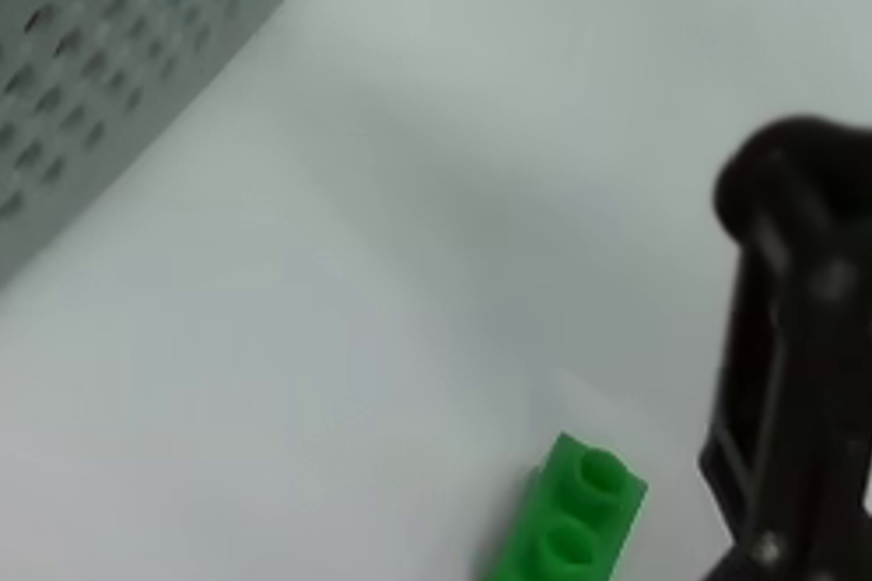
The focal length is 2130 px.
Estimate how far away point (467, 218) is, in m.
0.362
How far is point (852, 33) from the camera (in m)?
0.440
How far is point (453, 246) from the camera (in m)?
0.356
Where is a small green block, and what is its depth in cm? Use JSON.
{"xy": [565, 540], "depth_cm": 30.8}
